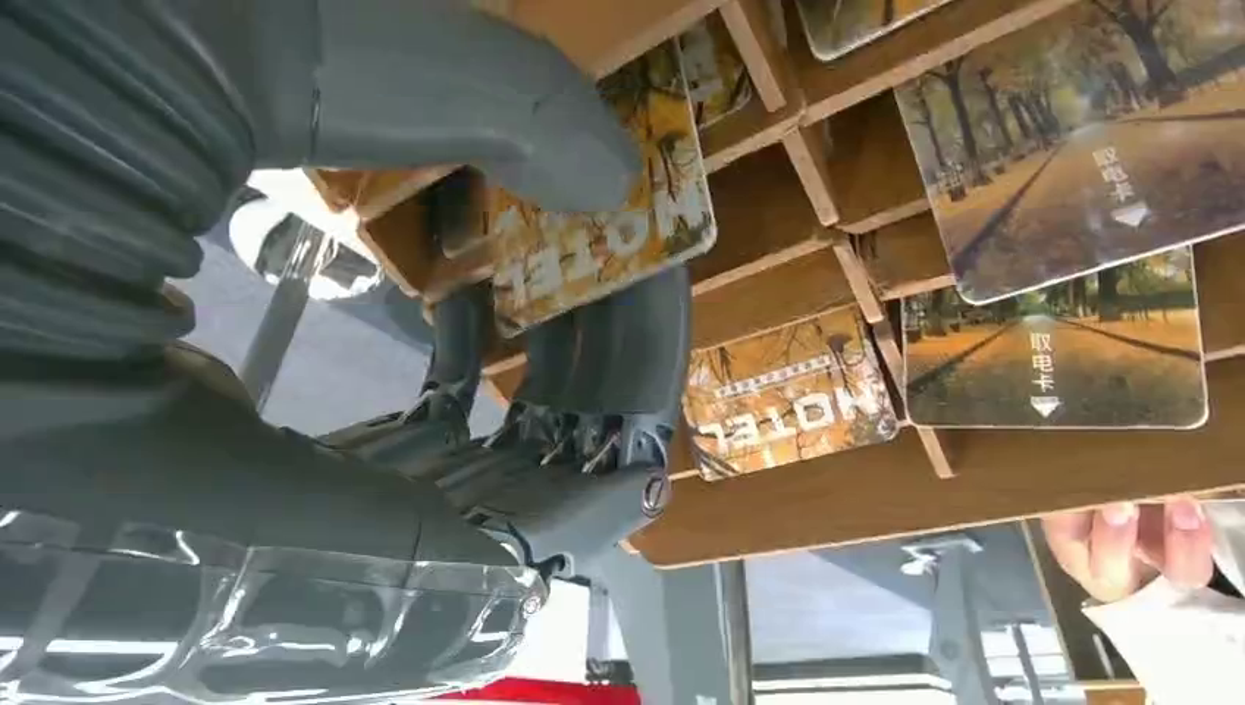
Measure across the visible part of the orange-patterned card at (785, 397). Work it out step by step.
Real size ≈ 3.5 cm
Opposite edges: (768, 332), (802, 459)
Size in pixels = √((802 - 768)² + (459 - 332)²) = 131 px
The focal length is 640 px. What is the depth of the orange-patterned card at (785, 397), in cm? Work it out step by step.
Depth = focal length · real size / size in pixels = 640 · 3.5 / 131 = 17.1 cm
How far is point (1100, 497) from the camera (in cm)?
15.4
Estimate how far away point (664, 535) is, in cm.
21.5
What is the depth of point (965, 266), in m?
0.121
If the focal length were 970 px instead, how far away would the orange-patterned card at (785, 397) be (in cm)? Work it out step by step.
Depth = focal length · real size / size in pixels = 970 · 3.5 / 131 = 25.9 cm
